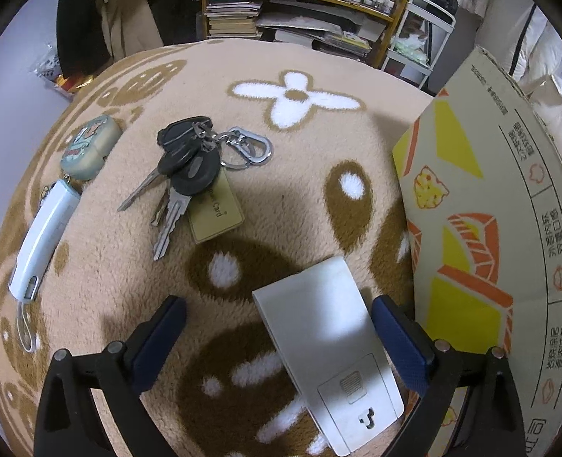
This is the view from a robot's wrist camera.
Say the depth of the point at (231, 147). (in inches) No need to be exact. It's 6 in away.
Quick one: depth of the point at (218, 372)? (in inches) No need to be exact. Around 4 in.
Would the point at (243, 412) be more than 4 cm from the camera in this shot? yes
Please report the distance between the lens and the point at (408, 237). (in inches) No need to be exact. It's roughly 5 in from the lens.
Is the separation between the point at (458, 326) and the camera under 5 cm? no
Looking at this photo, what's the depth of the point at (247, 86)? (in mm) The camera is 178 mm from the point at (247, 86).
